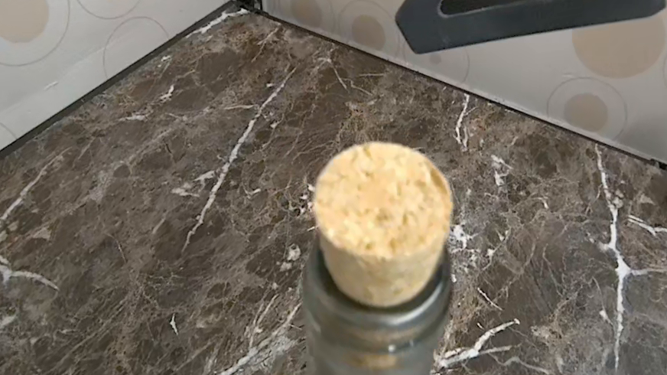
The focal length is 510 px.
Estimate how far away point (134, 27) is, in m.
0.66
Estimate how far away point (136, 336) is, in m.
0.40
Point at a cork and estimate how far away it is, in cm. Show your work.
Location: (385, 203)
Endpoints: (316, 225), (450, 225)
Size in the image = 450 - 316 = 134 px
True size ≈ 2.1 cm
Distance from the camera = focal length · true size / size in the image = 510 · 2.1 / 134 = 8.0 cm
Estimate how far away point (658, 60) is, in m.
0.62
